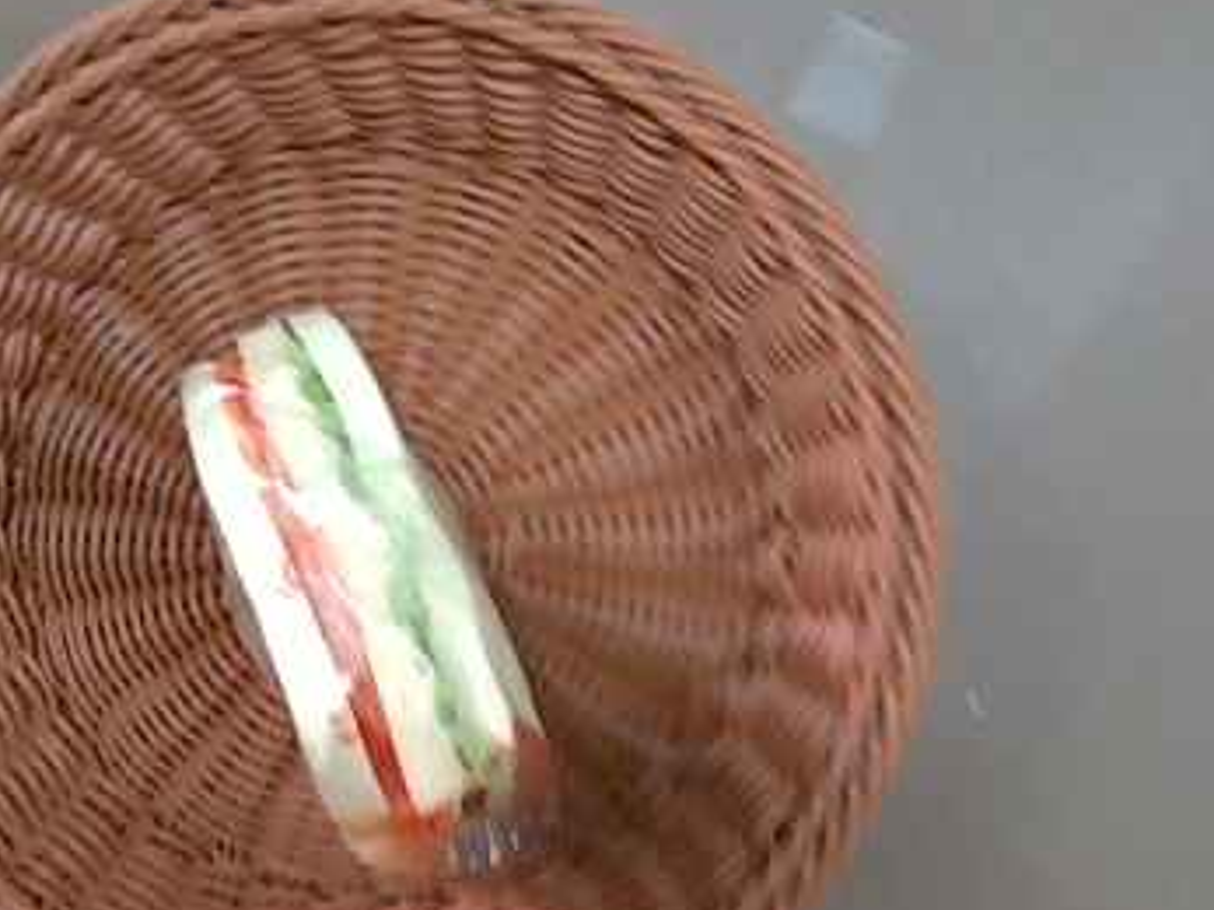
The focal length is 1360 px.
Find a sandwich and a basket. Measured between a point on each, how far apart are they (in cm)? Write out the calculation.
Sandwich: at (362, 596), depth ≈ 30.2 cm
Basket: at (715, 365), depth ≈ 37.1 cm
Gap in the image plane ≈ 11.2 cm
Depth gap = 37.1 - 30.2 = 6.9 cm
Total distance = √(gap in the image plane² + depth gap²) = √(11.2² + 6.9²) = 13.2 cm
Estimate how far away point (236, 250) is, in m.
0.380
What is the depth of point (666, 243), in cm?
36.3
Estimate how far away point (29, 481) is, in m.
0.398
